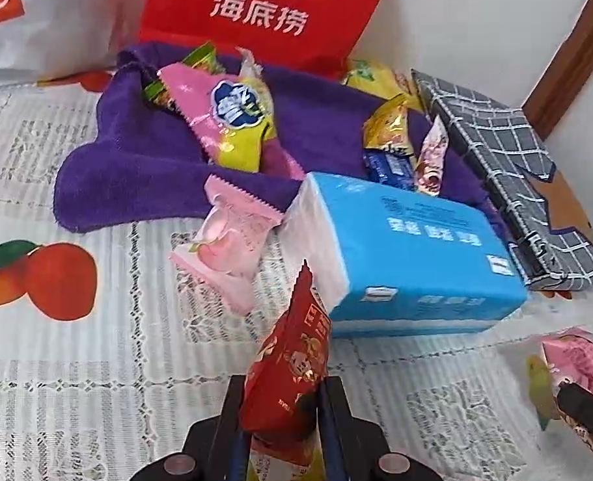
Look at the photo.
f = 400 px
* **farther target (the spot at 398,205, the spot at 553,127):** the spot at 553,127
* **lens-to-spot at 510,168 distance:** 19.9 in
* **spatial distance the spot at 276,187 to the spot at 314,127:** 6.5 in
